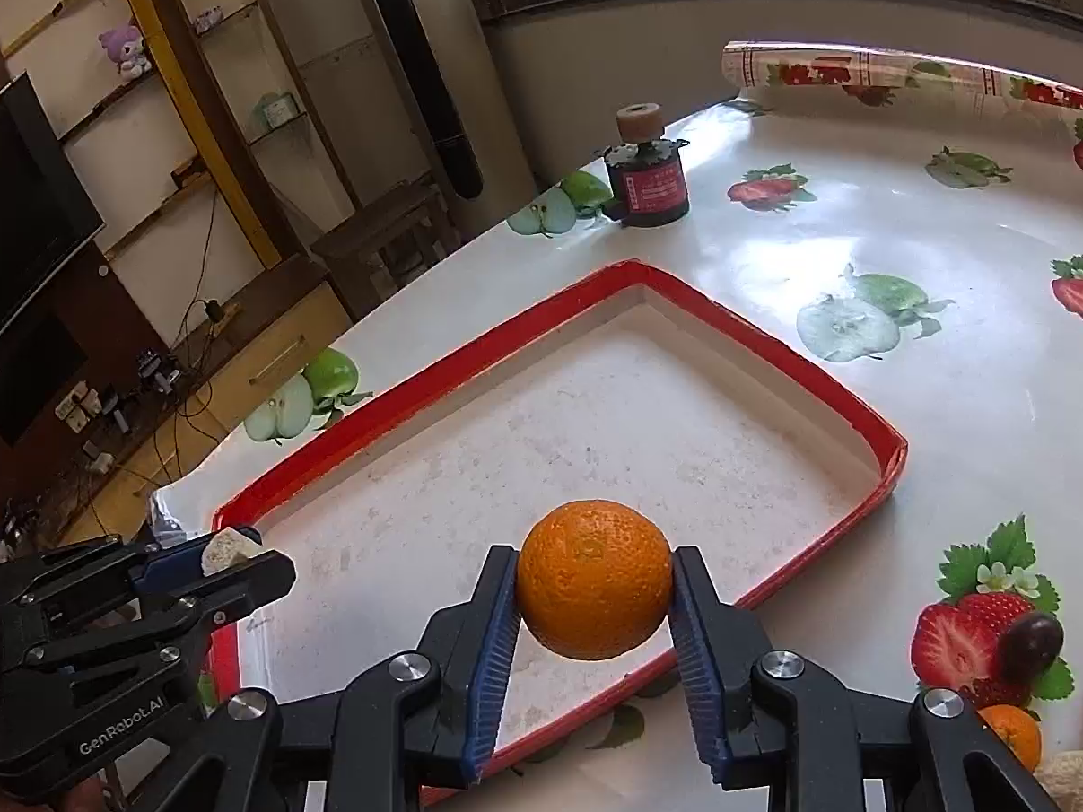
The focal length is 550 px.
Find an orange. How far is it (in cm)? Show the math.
Location: (595, 579)
Endpoints: (517, 580), (672, 580)
Size in the image = 672 - 517 = 155 px
True size ≈ 3.1 cm
Depth = focal length · true size / size in the image = 550 · 3.1 / 155 = 11.0 cm
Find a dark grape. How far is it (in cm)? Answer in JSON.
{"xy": [1036, 641], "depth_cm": 13.1}
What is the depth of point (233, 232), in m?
1.653
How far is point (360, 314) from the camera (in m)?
1.661
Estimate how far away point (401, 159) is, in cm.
191.8
